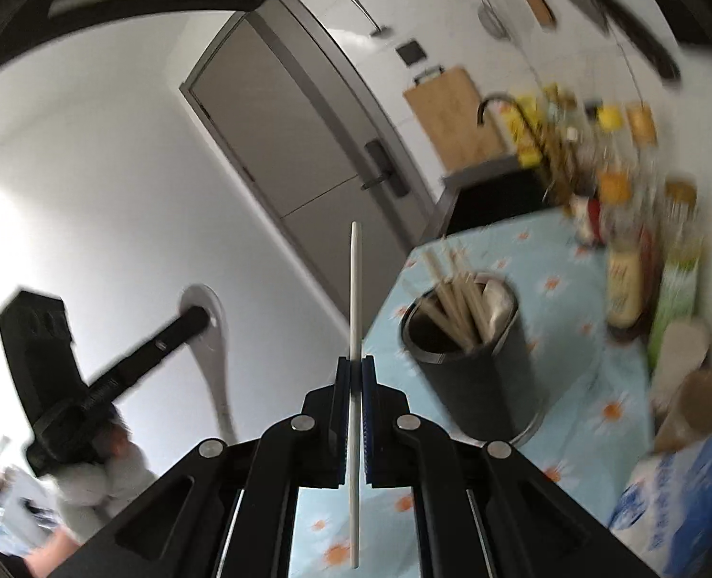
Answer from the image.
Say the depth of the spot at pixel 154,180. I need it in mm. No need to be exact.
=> I'd say 1175 millimetres.
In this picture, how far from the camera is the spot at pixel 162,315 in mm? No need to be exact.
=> It's roughly 1155 millimetres from the lens.
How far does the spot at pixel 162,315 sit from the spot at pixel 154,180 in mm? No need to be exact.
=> Roughly 698 millimetres.
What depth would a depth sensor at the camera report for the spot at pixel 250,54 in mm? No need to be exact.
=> The spot at pixel 250,54 sits about 1000 millimetres away.
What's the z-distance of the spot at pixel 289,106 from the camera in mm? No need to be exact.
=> It's roughly 1143 millimetres from the lens.
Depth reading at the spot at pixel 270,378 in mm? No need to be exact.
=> 1553 millimetres from the camera.
